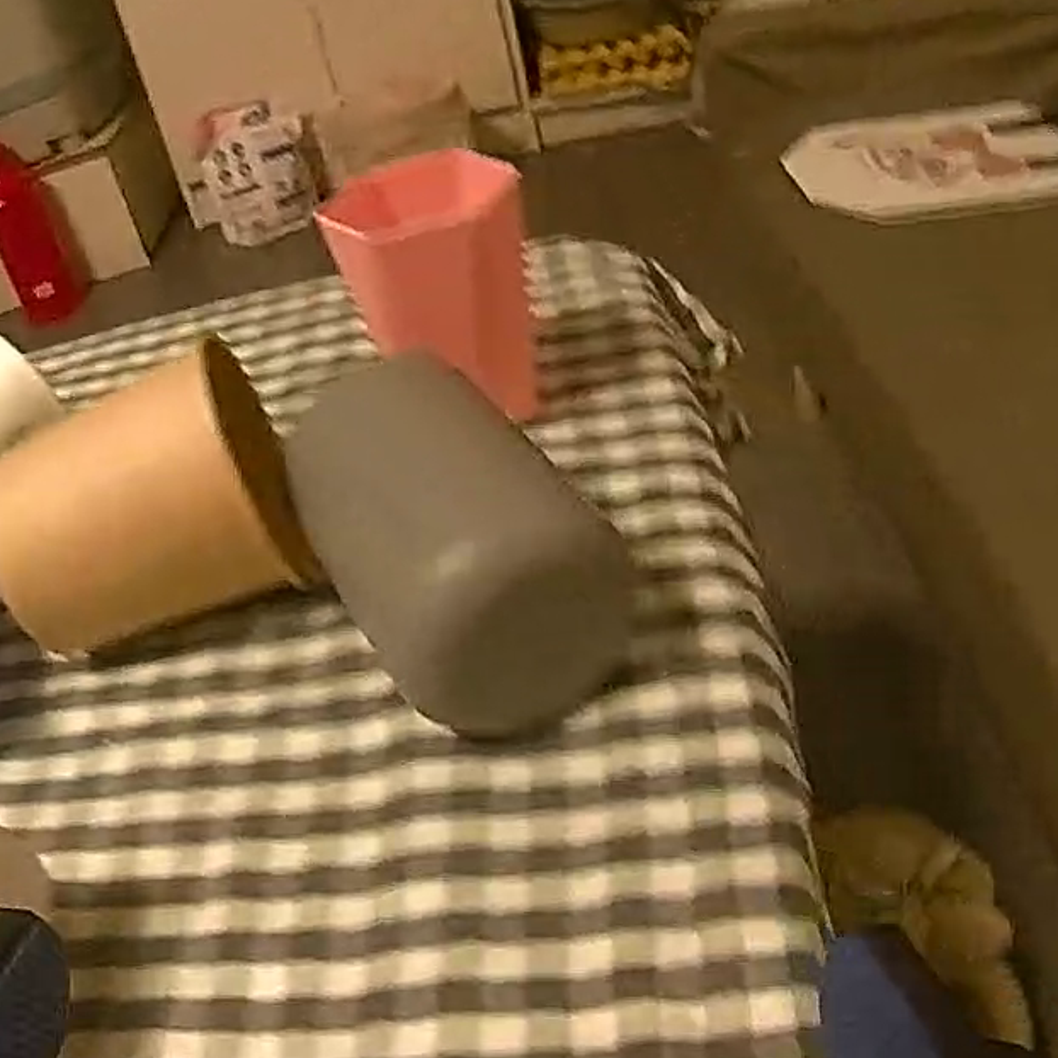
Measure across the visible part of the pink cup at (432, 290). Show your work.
Real span ≈ 5.8 cm
Endpoints: (355, 298), (526, 282)
Apparent span = √((526 - 355)² + (298 - 282)²) = 172 px
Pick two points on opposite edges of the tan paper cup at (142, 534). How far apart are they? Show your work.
Real span ≈ 7.3 cm
Endpoints: (100, 401), (170, 623)
Apparent span = √((170 - 100)² + (623 - 401)²) = 233 px
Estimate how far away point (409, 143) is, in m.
1.63
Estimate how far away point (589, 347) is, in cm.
41.3
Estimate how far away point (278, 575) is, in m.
0.32
